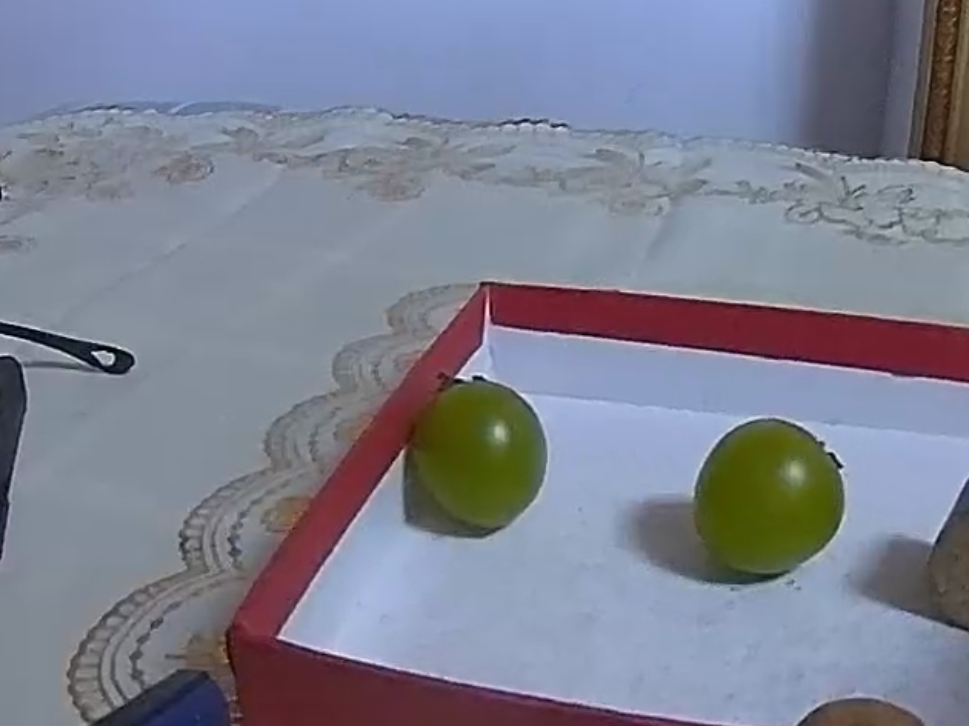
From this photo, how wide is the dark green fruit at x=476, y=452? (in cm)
3.3 cm
